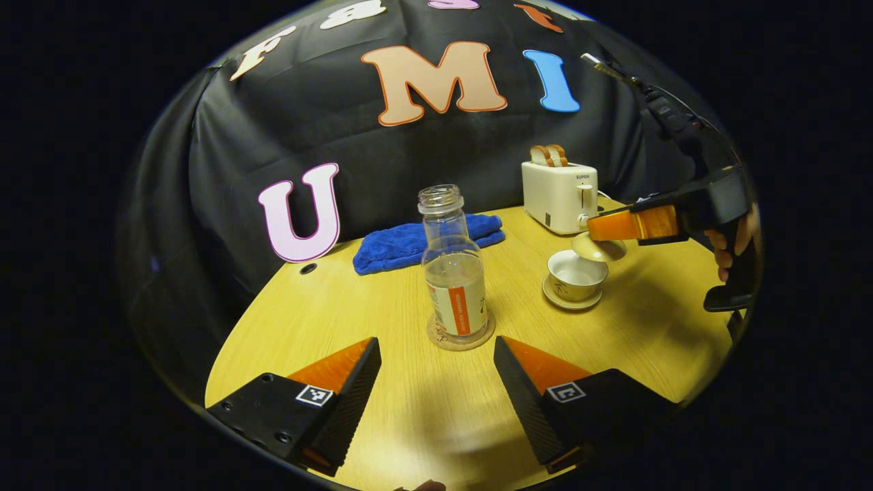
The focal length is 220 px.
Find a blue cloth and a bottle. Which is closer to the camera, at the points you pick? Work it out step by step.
Blue cloth: at (392, 247), depth ≈ 45.8 cm
Bottle: at (453, 266), depth ≈ 18.7 cm
Comparison: 18.7 < 45.8
Closer to the camera: bottle
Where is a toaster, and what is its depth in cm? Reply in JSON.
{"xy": [559, 188], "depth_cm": 37.5}
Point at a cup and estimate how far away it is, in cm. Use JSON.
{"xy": [577, 275], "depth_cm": 25.7}
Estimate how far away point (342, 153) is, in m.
0.502
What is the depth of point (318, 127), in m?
0.449
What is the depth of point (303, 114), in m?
0.418
